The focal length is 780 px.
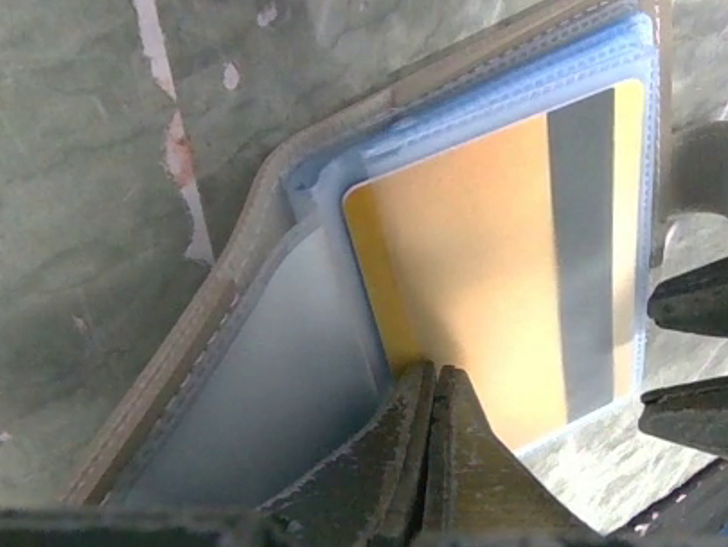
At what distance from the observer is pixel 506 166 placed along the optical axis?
12.5 cm

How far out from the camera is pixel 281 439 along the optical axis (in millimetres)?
136

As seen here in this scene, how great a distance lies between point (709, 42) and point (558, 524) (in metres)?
0.119

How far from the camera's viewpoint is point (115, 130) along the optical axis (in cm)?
10.1

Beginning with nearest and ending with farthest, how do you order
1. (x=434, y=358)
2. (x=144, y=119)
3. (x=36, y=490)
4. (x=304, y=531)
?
(x=304, y=531), (x=144, y=119), (x=36, y=490), (x=434, y=358)

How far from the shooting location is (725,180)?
15.9cm

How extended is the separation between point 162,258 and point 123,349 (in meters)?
0.015

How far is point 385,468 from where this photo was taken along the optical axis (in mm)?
93

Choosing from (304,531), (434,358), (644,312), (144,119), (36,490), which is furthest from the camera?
(644,312)

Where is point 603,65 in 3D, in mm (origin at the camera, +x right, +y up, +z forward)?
(39, 34, 123)

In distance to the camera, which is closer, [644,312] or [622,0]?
[622,0]

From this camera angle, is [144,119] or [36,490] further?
[36,490]

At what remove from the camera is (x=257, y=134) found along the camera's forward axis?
0.363 ft

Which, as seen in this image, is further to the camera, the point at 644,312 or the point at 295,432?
the point at 644,312

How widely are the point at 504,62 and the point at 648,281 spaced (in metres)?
0.065

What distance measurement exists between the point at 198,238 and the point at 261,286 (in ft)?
0.039

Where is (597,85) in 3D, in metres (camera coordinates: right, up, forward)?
(0.039, 0.031, 0.124)

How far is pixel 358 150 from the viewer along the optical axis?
4.49 inches

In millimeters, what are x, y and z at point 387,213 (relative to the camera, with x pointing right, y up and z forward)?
(4, 9, 121)

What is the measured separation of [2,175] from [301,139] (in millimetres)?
38

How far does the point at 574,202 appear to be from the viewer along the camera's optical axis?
13.6 cm

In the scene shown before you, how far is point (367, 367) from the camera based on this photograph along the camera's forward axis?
0.453ft

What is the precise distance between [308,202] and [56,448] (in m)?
0.052
